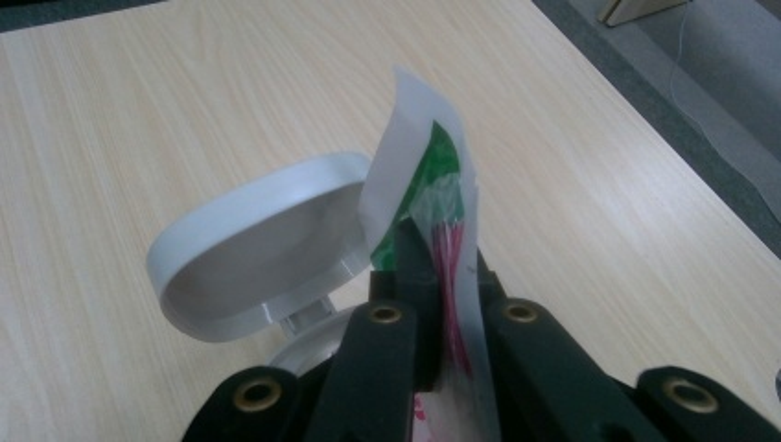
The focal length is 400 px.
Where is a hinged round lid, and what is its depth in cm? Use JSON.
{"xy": [256, 255], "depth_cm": 11.2}
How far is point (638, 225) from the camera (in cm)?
33.7
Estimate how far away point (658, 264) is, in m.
0.323
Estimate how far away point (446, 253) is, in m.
0.082
